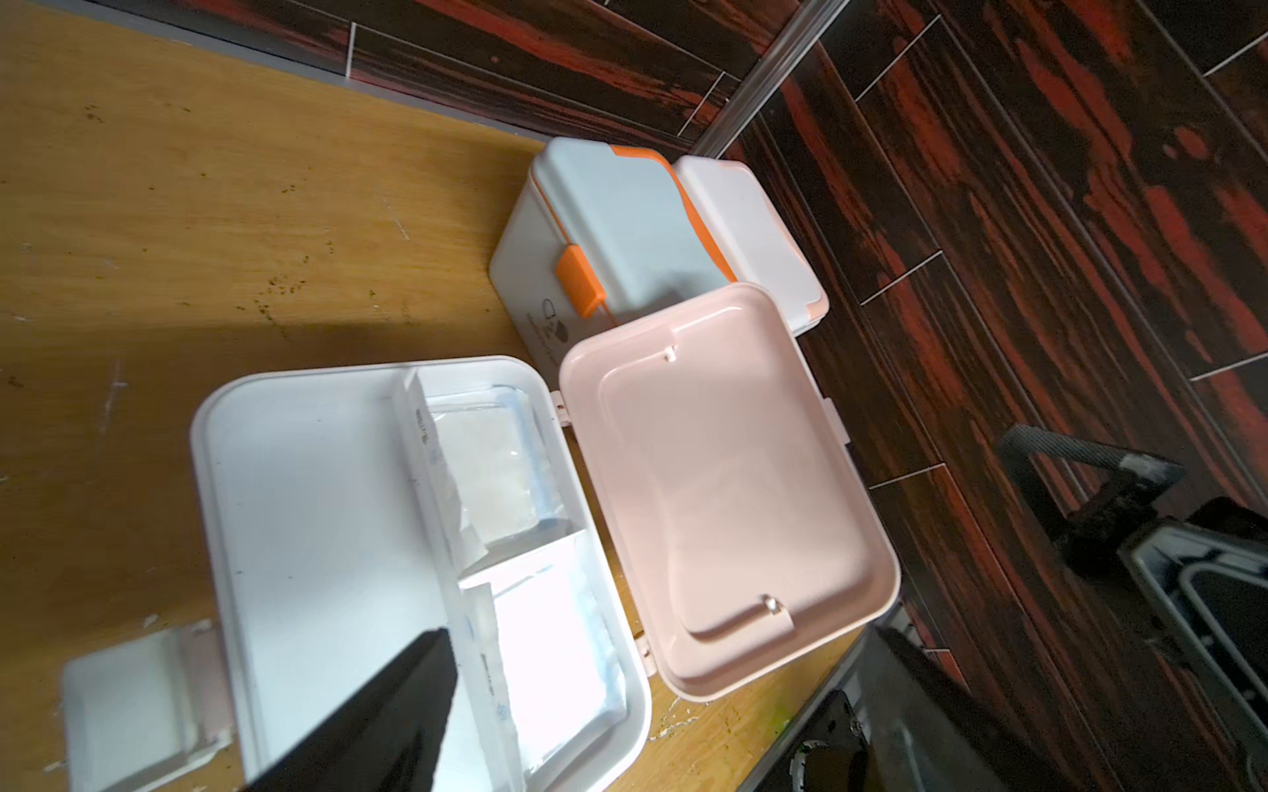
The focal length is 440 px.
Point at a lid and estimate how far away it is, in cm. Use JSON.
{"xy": [759, 562], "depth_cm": 29.5}
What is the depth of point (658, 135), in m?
0.705
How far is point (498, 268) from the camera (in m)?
0.420
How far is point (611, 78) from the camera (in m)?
0.577
